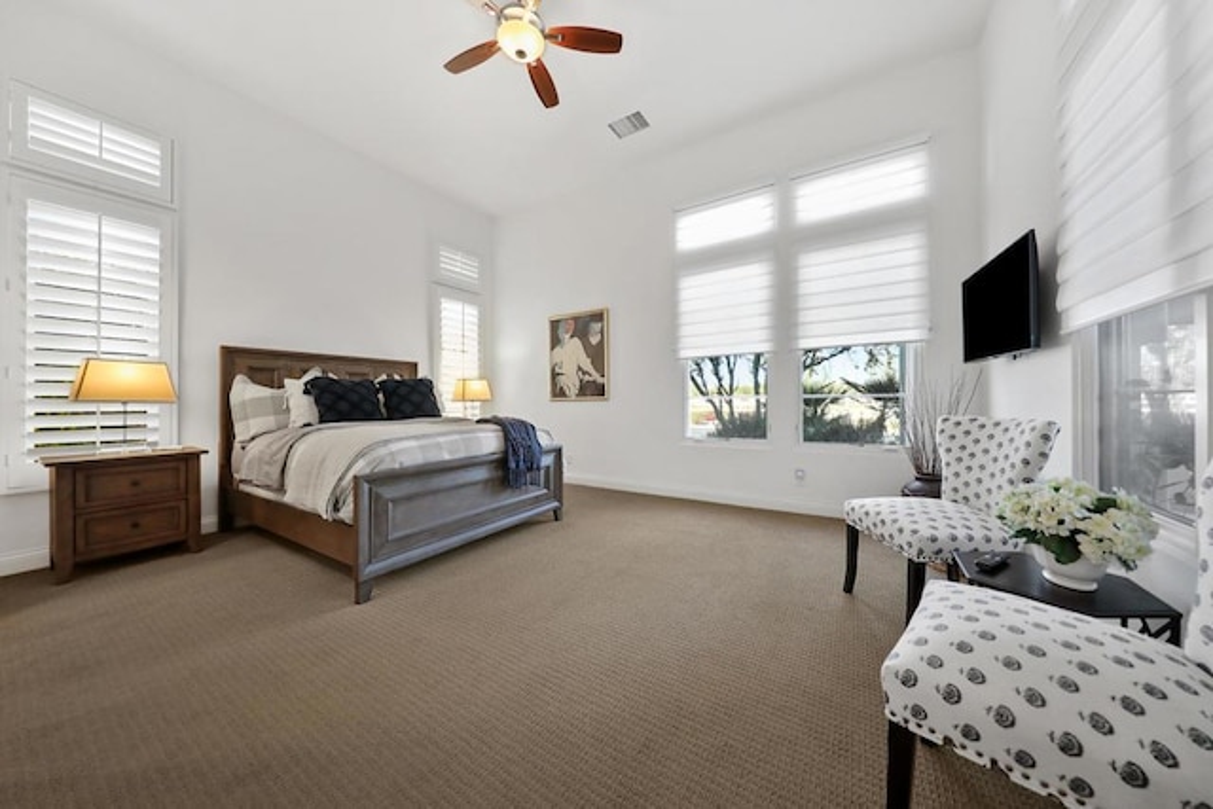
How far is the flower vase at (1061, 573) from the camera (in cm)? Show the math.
Edge pixels: (1028, 547), (1107, 568)
Real size ≈ 22.4 cm
Size in the image = sqrt((1107 - 1028)^2 + (568 - 547)^2) = 82 px
Focal length ≈ 440 px
Depth = focal length * real size / size in the image = 440 * 22.4 / 82 = 120.2 cm
